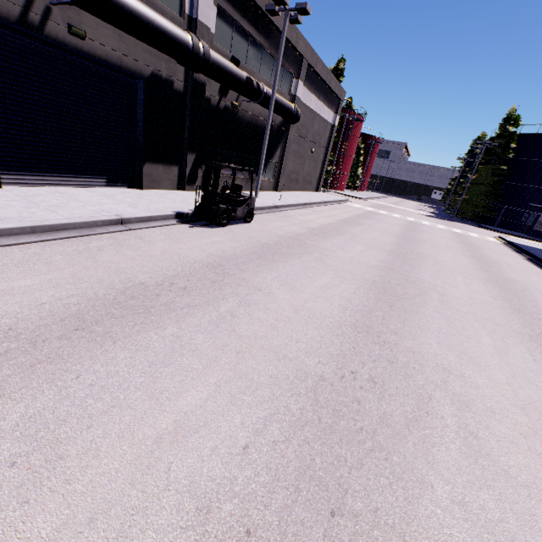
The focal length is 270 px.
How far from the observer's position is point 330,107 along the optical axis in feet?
93.6

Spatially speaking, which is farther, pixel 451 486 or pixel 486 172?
pixel 486 172

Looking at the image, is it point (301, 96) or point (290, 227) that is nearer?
point (290, 227)

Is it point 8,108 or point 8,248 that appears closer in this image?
point 8,248

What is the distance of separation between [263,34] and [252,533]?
21.4 m

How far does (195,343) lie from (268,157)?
65.8 ft

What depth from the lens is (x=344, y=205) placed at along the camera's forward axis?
27.4 meters

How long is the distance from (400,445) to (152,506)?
2.58 meters

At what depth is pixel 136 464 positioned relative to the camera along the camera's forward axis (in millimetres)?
2381

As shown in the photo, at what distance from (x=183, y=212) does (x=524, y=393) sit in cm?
1019

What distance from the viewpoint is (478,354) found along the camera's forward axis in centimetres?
529

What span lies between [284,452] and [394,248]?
1197 cm

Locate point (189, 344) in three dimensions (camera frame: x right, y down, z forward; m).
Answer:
(-1.19, 1.07, 3.94)

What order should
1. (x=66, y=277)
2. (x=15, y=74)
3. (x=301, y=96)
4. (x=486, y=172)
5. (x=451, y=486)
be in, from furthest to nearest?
1. (x=486, y=172)
2. (x=301, y=96)
3. (x=15, y=74)
4. (x=66, y=277)
5. (x=451, y=486)

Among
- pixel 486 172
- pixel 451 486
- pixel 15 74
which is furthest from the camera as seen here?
pixel 486 172

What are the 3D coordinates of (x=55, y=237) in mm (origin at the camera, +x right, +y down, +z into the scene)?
(-5027, -780, 6320)

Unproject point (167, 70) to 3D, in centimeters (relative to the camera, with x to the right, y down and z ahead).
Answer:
(-452, -872, 1180)

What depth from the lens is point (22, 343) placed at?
3363 mm

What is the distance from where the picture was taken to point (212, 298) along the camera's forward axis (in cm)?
527

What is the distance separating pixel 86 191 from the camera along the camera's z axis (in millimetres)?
10211

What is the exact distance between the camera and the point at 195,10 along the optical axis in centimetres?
1186

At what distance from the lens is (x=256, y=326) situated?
4.69 metres

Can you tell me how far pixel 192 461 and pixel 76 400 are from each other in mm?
1392
